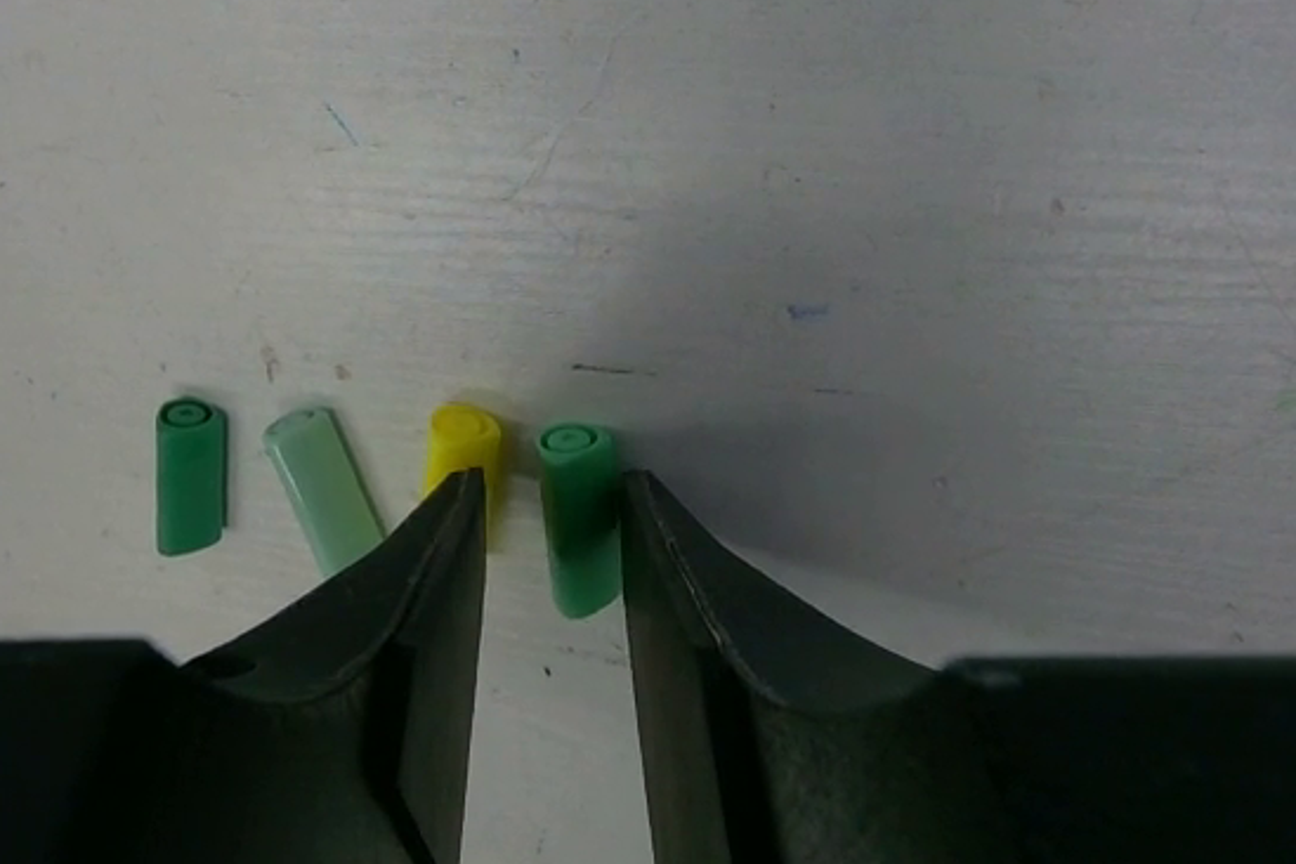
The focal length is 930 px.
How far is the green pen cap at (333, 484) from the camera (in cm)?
15.7
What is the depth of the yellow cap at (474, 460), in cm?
15.3
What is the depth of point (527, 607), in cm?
17.1
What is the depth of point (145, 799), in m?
0.034
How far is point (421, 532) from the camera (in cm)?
11.2
